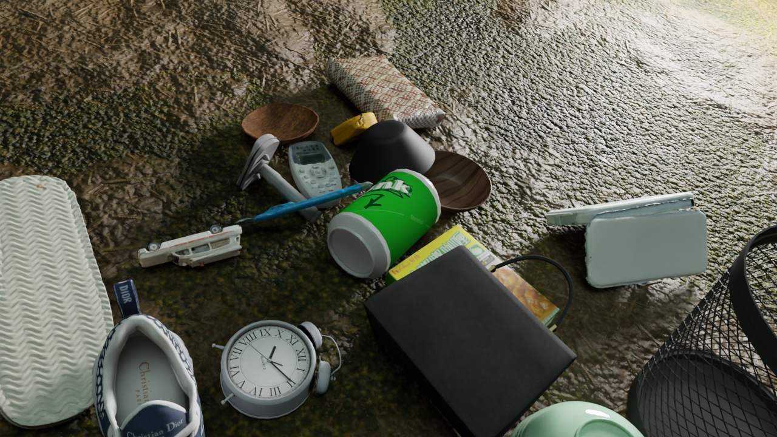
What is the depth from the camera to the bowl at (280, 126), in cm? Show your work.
Edges: (246, 115), (314, 130)
True span parallel to the image plane ~ 10.2 cm
Span in the image = sqrt((314 - 246)**2 + (130 - 115)**2) = 70 px
Focal length ~ 560 px
Depth = focal length * true span / span in the image = 560 * 10.2 / 70 = 81.6 cm
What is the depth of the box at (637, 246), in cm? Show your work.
Edges: (546, 222), (693, 201)
True span parallel to the image plane ~ 20.8 cm
Span in the image = sqrt((693 - 546)**2 + (222 - 201)**2) = 148 px
Depth = focal length * true span / span in the image = 560 * 20.8 / 148 = 78.7 cm
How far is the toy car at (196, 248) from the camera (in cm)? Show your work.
Edges: (138, 262), (240, 239)
True span parallel to the image plane ~ 11.7 cm
Span in the image = sqrt((240 - 138)**2 + (262 - 239)**2) = 105 px
Depth = focal length * true span / span in the image = 560 * 11.7 / 105 = 62.4 cm
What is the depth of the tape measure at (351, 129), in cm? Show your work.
Edges: (332, 140), (375, 116)
True span parallel to the image plane ~ 7.2 cm
Span in the image = sqrt((375 - 332)**2 + (140 - 116)**2) = 49 px
Depth = focal length * true span / span in the image = 560 * 7.2 / 49 = 82.3 cm
